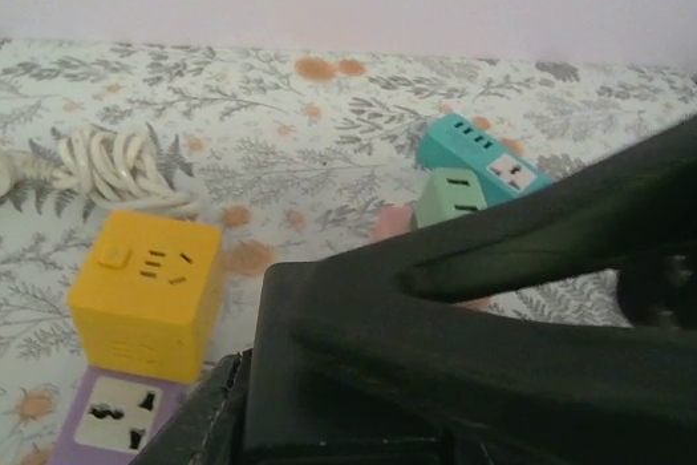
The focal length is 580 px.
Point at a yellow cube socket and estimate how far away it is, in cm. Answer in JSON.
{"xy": [146, 291], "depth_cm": 26.6}
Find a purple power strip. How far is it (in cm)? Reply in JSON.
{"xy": [126, 404], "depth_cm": 28.7}
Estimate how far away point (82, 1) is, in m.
0.508
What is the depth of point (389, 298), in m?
0.074
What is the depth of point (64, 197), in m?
0.405
